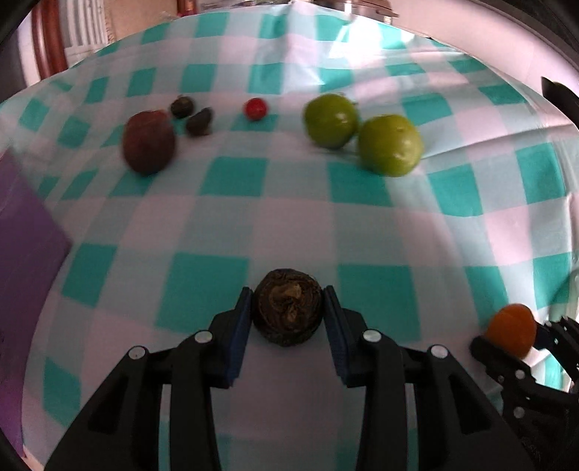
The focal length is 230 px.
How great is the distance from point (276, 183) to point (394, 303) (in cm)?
13.3

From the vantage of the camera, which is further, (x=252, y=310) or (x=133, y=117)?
(x=133, y=117)

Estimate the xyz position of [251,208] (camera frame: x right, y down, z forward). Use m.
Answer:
(-0.030, -0.021, 0.177)

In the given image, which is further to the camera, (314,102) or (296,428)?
(314,102)

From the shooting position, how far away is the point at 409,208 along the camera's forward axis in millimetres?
180

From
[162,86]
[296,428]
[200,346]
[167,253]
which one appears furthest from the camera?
[162,86]

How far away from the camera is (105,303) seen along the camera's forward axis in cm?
12.4

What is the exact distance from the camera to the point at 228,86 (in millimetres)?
301

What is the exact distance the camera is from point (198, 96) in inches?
11.74

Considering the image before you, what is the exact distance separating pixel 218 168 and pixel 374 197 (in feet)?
0.482

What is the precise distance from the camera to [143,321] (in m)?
0.120

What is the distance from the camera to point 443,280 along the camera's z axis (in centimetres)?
13.9

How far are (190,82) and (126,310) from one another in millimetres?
348

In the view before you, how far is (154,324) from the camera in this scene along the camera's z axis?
120 millimetres

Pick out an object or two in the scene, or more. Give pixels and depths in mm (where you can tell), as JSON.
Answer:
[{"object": "purple sheet", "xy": [19, 260]}, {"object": "small red fruit", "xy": [255, 109], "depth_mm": 254}, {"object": "small wrinkled brown fruit", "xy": [288, 311], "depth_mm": 99}, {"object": "large dark brown fruit", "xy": [149, 141], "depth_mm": 176}]

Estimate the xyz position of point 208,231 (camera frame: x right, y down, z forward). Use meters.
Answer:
(-0.061, -0.003, 0.164)

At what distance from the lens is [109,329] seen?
113mm

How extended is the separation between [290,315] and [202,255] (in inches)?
3.30
